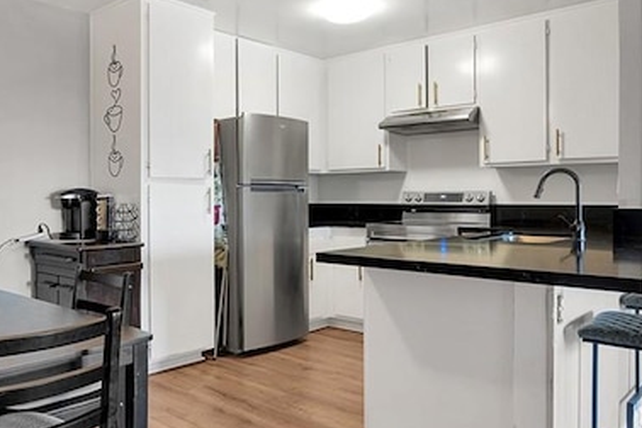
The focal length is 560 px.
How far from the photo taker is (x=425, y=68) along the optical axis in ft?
15.5

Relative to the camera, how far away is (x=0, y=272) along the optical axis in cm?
324

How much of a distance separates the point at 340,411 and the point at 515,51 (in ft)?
9.45

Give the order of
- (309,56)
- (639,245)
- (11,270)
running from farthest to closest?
1. (309,56)
2. (11,270)
3. (639,245)

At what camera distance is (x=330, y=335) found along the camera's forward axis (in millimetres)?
4757

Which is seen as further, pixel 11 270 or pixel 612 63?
pixel 612 63

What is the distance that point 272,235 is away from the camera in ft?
13.8

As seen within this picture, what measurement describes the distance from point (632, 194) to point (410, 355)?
1561 millimetres

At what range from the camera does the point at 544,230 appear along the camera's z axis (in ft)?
14.6

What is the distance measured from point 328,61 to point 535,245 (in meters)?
3.09

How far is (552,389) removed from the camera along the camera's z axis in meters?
1.95

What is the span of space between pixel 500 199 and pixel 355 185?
52.8 inches

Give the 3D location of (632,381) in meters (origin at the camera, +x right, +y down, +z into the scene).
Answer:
(1.45, 0.79, 2.94)

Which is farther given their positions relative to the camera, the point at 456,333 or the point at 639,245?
the point at 639,245

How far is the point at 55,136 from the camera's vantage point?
354cm

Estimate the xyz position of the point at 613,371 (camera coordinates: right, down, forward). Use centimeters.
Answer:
(121, 66, 260)

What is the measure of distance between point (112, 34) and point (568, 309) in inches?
120

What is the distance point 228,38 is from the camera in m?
4.32

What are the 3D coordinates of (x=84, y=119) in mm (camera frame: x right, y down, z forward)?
(-1643, -655, 3702)

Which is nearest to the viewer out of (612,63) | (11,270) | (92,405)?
(92,405)

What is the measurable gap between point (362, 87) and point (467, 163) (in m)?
1.10

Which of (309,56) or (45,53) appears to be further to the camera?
(309,56)

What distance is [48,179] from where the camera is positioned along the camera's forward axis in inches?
138
